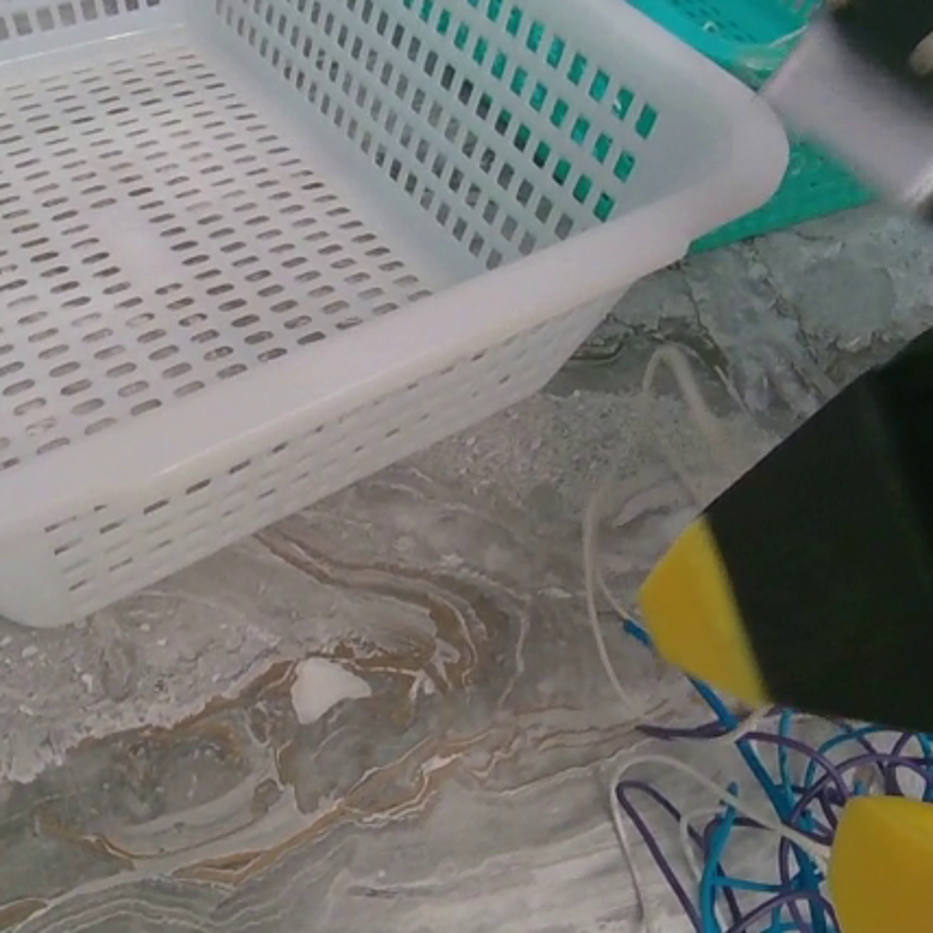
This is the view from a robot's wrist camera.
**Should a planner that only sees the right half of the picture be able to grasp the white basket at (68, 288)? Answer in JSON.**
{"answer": "no"}

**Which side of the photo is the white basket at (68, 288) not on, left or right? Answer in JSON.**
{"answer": "right"}

